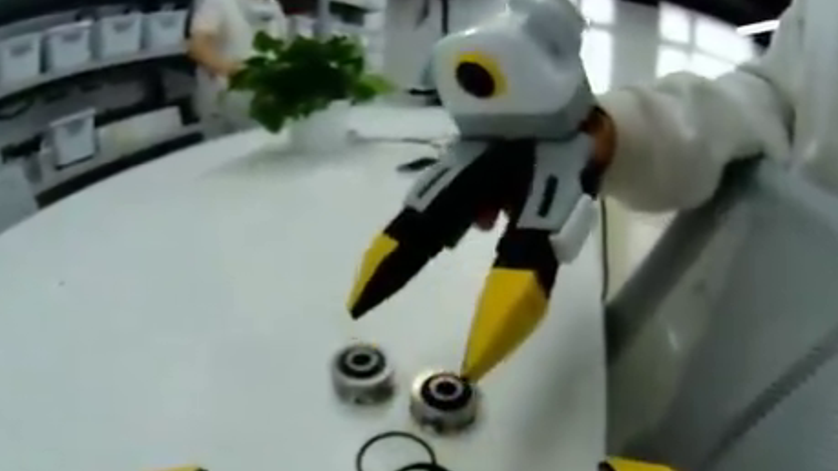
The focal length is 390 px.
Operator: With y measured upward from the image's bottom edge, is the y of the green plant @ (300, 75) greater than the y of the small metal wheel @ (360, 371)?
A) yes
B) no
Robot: A
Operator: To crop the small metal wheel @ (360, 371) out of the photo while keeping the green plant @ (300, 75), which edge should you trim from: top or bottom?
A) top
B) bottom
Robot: B
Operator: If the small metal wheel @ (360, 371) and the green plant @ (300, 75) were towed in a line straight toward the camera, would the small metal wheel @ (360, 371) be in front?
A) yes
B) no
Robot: A
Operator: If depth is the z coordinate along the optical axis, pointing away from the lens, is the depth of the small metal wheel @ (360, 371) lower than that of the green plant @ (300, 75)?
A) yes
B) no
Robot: A
